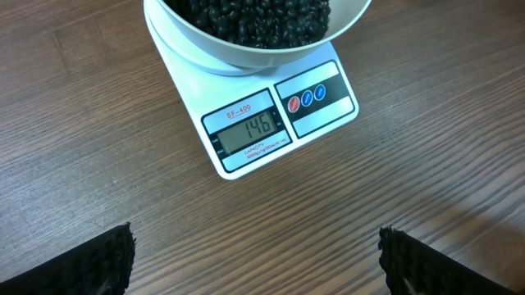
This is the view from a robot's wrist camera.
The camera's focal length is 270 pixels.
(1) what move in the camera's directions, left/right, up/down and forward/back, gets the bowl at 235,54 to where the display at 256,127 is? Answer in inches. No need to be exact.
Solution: 0 right, then 2 down, then 3 forward
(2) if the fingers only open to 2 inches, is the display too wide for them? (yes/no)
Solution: No.
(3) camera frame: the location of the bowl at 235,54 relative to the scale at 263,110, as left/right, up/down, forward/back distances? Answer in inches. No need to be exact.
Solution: 1 left, then 1 up, then 3 back
